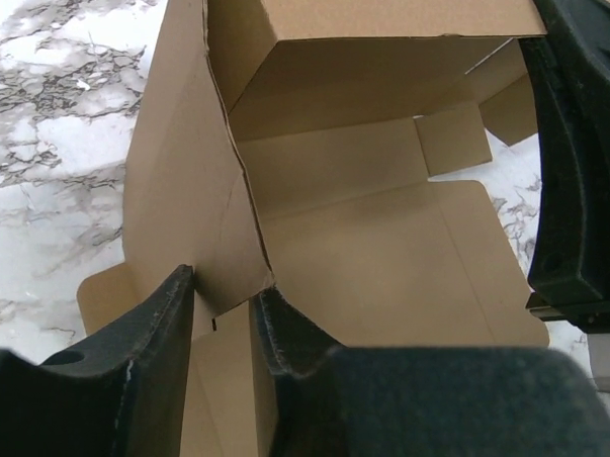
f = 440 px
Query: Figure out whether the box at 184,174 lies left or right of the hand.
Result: left
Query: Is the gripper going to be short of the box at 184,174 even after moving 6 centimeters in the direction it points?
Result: nope
